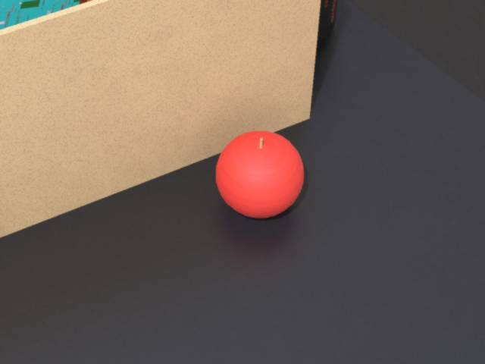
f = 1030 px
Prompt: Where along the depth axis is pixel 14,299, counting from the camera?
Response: 0.857 metres

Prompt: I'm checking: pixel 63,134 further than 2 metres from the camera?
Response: No

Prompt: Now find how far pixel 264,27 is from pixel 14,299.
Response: 0.311 metres

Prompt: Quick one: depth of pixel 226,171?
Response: 0.877 metres

